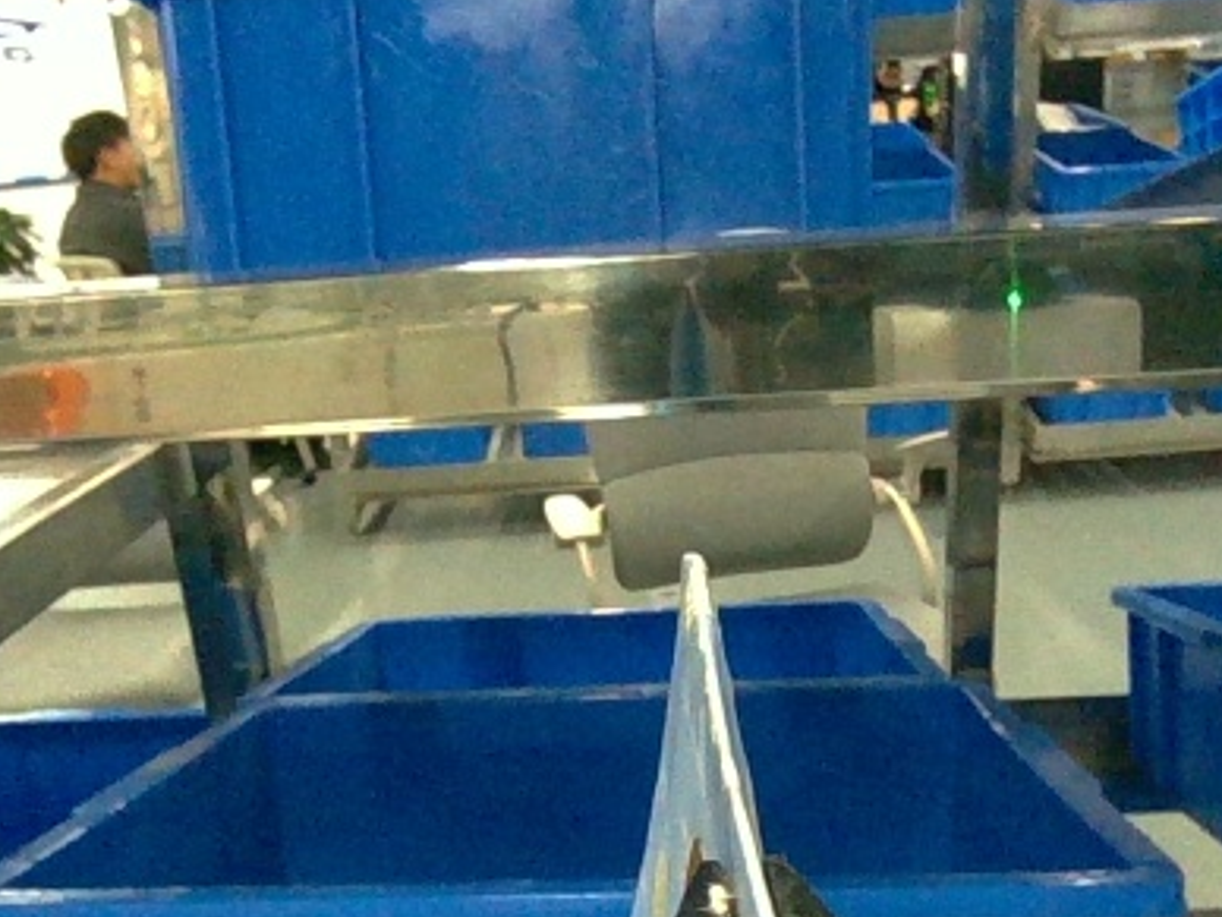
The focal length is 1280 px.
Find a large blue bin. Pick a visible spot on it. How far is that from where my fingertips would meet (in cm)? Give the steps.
Where the fingertips would meet: at (734, 905), depth ≈ 10.0 cm
Large blue bin: at (590, 74), depth ≈ 57.9 cm
Ahead = object depth - fingertip depth = 57.9 - 10.0 = 47.9 cm
Right of the fingertips ≈ -2.4 cm
Down from the fingertips ≈ -27.1 cm
Total distance = √(ahead² + right² + down²) = √(47.9² + (-2.4)² + (-27.1)²) = 55.1 cm
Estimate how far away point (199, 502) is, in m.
1.089
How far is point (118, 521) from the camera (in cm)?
96.4
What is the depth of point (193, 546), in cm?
110.5
